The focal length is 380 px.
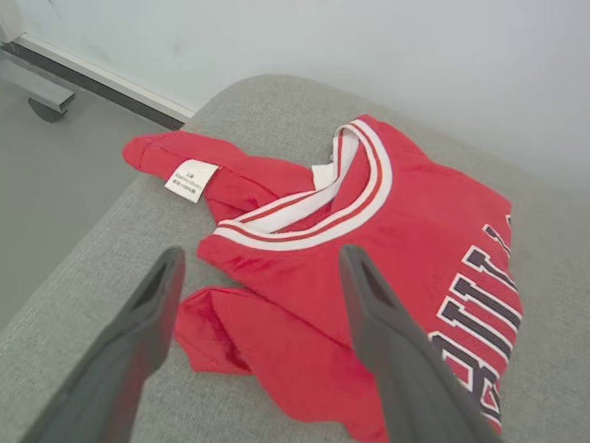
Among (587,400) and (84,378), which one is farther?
(587,400)

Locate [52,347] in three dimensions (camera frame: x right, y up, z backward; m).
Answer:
(-0.143, -0.074, -0.203)

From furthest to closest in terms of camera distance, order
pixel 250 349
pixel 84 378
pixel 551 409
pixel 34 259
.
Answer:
pixel 34 259, pixel 551 409, pixel 250 349, pixel 84 378

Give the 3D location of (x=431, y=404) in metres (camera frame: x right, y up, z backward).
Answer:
(0.024, -0.032, -0.066)

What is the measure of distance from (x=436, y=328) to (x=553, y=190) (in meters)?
0.25

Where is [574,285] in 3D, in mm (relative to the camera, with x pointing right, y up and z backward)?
(208, -48, -294)

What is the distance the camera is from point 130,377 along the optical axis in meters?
0.07

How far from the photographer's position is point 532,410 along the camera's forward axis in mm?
227

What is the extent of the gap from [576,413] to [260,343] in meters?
0.20

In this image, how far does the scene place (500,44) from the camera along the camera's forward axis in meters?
0.42

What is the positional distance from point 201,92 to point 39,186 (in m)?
0.36

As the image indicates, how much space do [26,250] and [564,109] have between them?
0.77 meters

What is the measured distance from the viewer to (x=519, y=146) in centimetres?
48.4

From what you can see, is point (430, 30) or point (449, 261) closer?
point (449, 261)

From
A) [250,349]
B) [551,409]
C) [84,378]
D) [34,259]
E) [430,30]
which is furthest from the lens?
[34,259]

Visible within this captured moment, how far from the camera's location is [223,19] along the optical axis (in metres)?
0.50

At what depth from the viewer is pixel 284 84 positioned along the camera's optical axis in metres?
0.41

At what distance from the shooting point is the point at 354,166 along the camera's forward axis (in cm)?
27.6

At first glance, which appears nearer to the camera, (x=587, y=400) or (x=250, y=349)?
(x=250, y=349)

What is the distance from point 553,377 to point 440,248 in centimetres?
11.2

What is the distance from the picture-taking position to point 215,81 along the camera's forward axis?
22.57 inches

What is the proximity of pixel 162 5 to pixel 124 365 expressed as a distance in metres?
0.58

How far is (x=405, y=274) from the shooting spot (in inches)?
8.86
